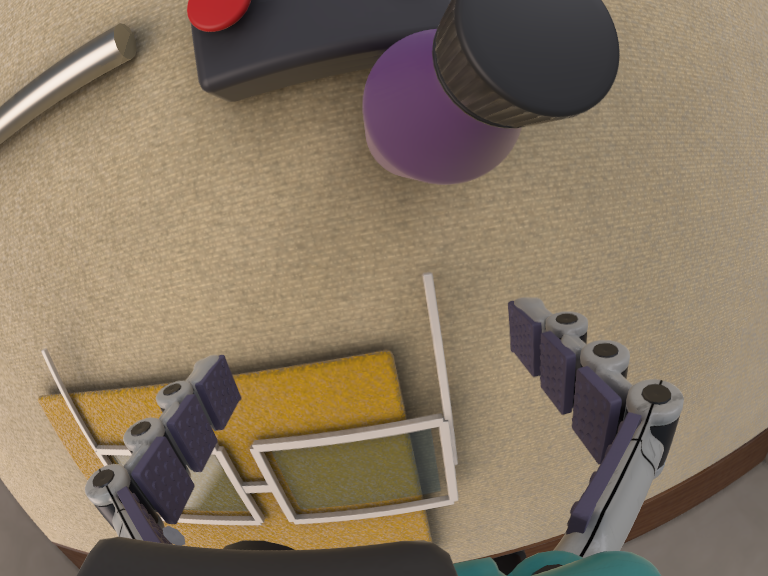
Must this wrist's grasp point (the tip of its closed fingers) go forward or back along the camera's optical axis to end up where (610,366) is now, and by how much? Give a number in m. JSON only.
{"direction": "back", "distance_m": 0.061}

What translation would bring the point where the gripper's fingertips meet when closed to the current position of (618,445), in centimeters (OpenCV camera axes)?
(5.5, 0.6, -8.6)

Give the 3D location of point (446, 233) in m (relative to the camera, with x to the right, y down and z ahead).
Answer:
(0.042, -0.036, 0.247)

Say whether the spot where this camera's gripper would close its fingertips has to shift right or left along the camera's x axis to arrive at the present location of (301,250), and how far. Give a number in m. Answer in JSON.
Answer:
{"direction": "left", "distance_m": 0.048}

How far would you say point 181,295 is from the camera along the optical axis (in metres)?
0.25

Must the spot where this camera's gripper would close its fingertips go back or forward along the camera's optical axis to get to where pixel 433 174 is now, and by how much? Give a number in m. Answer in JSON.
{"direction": "back", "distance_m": 0.025}

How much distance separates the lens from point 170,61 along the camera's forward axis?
7.85 inches

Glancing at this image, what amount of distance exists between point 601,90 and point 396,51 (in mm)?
75

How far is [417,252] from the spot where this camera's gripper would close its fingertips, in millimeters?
118

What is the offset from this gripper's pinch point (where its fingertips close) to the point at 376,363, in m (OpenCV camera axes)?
(0.002, 0.025, 0.108)

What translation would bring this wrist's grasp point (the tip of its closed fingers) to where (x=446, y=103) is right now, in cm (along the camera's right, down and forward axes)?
(2.1, -6.9, -6.8)

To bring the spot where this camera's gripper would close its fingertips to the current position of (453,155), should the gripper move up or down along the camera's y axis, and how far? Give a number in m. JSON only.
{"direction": "up", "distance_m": 0.065}

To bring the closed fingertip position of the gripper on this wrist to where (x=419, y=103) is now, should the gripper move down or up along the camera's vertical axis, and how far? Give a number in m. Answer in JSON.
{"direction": "up", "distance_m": 0.074}

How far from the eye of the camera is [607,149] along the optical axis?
230mm

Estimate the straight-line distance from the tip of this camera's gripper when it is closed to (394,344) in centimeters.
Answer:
12.5

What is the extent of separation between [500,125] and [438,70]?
0.054 feet

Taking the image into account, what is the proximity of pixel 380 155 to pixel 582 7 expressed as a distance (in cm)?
10.3

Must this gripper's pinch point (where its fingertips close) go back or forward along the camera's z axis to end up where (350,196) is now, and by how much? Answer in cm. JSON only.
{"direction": "forward", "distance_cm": 9.0}

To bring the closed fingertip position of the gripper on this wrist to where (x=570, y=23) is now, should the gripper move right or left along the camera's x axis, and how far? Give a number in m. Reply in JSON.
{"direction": "right", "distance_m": 0.037}

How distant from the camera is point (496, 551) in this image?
1.208 ft
